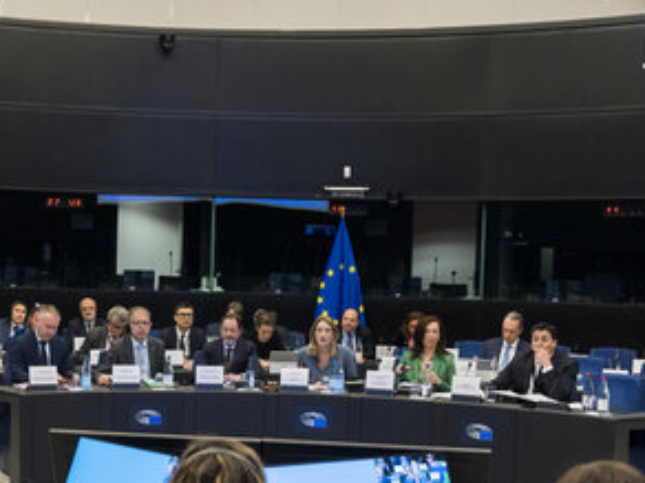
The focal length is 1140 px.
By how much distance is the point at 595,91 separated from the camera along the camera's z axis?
11634 mm

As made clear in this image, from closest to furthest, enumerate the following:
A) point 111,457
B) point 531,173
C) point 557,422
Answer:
point 111,457
point 557,422
point 531,173

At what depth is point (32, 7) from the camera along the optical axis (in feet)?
44.2

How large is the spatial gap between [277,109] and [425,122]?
153cm

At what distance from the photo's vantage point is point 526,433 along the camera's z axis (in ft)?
25.1

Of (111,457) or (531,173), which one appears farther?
(531,173)

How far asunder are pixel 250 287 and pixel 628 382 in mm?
5216

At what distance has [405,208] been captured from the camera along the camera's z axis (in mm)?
12298

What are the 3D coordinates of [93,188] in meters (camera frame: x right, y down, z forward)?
(-2.37, -0.55, 11.70)

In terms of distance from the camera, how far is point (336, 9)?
46.3ft

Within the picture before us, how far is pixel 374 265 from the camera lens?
40.5 feet

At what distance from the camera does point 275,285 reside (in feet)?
40.2

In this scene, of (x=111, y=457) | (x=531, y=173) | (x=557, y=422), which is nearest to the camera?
(x=111, y=457)

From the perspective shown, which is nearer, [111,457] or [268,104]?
[111,457]

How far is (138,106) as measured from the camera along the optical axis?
468 inches

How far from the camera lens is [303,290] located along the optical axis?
40.2ft

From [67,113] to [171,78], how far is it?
45.5 inches

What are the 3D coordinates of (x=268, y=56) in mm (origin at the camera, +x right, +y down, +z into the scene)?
(-590, -1930, 12179)

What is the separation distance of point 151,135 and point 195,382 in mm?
4316

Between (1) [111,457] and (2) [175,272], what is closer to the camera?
(1) [111,457]

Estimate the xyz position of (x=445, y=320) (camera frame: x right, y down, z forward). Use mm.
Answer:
(1250, 840, 12102)

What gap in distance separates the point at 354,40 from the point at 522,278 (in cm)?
302

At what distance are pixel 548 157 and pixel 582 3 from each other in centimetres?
262
